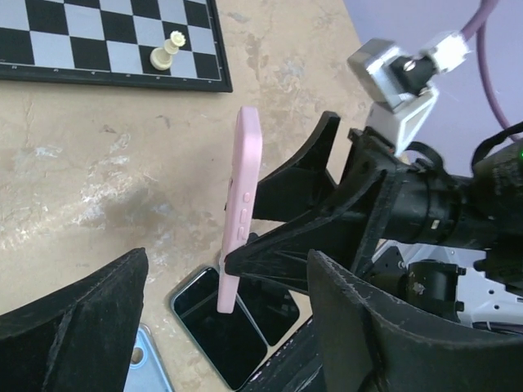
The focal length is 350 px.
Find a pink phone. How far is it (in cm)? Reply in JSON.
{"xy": [248, 130], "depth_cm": 20.7}
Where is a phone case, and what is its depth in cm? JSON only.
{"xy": [145, 367], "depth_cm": 36.2}
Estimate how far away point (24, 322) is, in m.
0.075
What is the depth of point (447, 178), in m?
0.249
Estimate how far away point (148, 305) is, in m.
0.384
